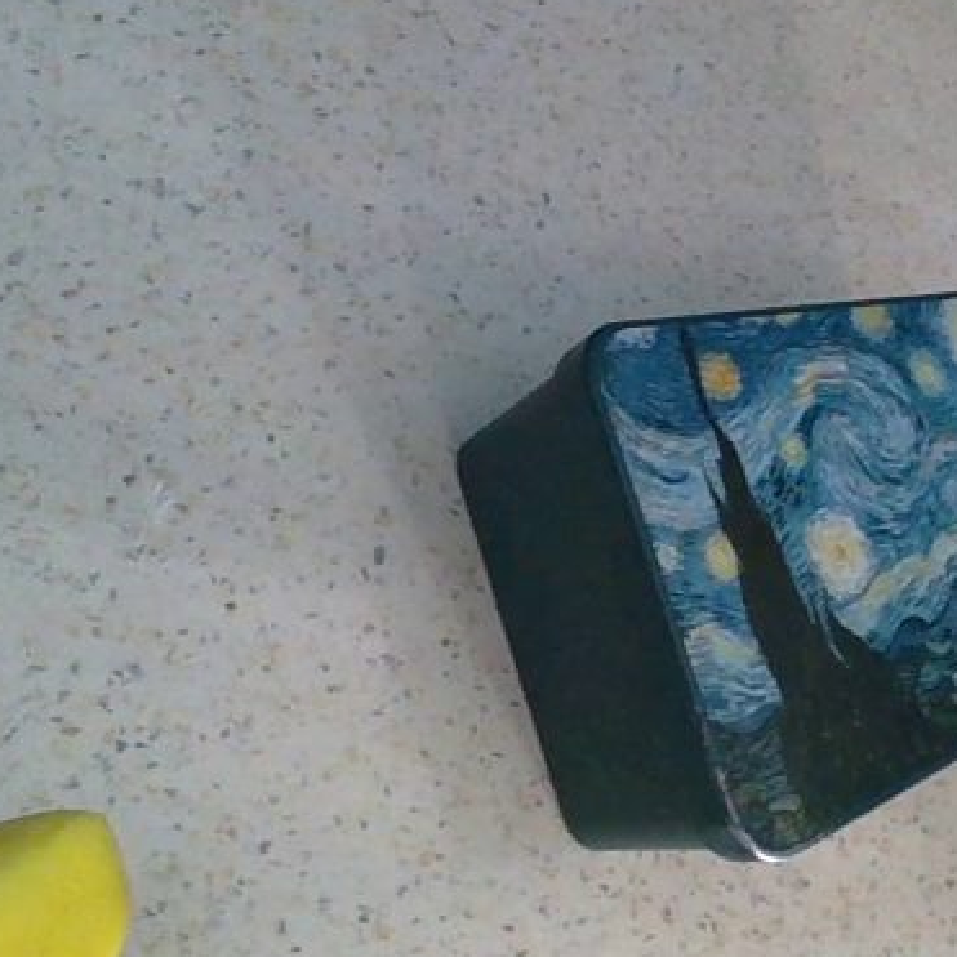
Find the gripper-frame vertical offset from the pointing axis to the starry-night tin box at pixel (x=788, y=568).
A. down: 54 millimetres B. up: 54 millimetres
A
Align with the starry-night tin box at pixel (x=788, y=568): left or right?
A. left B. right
B
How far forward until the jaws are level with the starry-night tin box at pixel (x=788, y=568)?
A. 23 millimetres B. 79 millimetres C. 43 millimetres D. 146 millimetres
D
